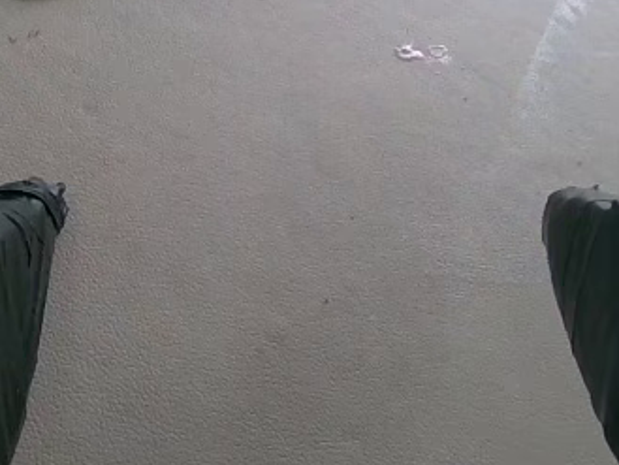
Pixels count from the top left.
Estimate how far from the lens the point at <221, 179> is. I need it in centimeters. 13.2 cm
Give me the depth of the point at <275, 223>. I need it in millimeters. 132 mm
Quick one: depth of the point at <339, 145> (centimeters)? 14.6 cm
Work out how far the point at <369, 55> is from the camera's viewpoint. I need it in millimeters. 162 mm
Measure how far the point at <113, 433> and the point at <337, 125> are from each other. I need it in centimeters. 7.4 cm
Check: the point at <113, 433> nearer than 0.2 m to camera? yes
